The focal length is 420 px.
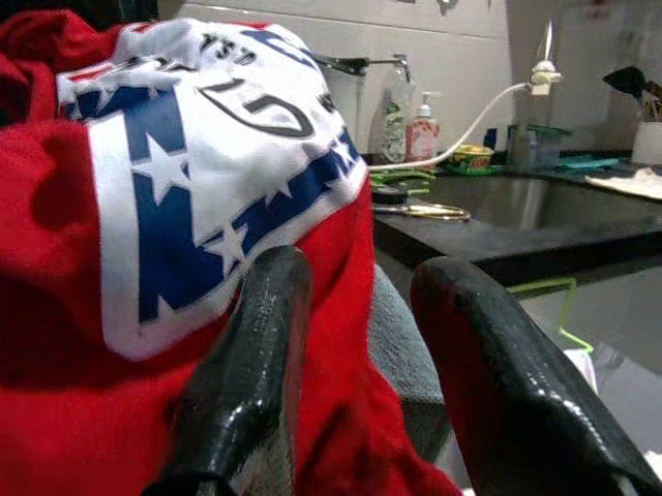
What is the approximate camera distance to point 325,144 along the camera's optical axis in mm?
143

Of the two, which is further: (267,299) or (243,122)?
(243,122)

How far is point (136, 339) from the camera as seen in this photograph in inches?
4.02

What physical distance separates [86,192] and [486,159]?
3.342ft

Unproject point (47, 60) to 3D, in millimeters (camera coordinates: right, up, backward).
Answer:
(-154, 101, -227)

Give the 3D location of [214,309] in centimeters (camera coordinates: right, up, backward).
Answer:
(-3.1, -1.8, -11.4)

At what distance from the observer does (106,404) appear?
0.10 meters

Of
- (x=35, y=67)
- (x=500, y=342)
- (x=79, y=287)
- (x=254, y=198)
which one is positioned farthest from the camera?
(x=35, y=67)

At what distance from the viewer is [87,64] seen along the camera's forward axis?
0.22 metres

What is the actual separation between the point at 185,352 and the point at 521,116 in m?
1.20

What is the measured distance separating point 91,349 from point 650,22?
5.367 feet

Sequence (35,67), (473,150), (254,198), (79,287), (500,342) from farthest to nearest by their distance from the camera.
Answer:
(473,150) > (35,67) > (254,198) > (79,287) > (500,342)

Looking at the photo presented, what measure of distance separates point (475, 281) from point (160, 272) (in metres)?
0.07

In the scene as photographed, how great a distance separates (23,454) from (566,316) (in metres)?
0.66

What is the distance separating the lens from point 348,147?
160mm

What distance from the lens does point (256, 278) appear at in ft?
0.29

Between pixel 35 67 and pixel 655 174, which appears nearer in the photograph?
pixel 35 67

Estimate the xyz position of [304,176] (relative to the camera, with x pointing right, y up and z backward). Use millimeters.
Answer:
(-8, 22, -137)

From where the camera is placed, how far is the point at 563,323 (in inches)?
23.76

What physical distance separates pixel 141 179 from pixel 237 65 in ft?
0.27

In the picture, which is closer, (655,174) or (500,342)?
(500,342)

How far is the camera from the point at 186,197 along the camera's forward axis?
0.11 meters

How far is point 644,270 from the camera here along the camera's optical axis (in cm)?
64.7
